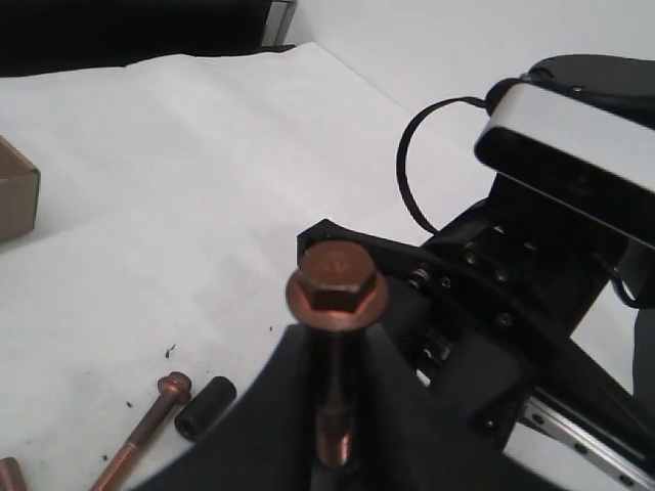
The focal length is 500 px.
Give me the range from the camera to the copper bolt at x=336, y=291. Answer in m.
It's about 0.092 m away.

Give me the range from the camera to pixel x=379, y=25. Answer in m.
It's about 0.759 m away.

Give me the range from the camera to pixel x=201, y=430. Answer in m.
It's about 0.267 m away.

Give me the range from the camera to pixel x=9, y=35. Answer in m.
It's about 0.475 m away.

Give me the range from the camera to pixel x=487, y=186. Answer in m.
It's about 0.685 m away.

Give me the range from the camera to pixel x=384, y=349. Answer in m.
It's about 0.100 m away.

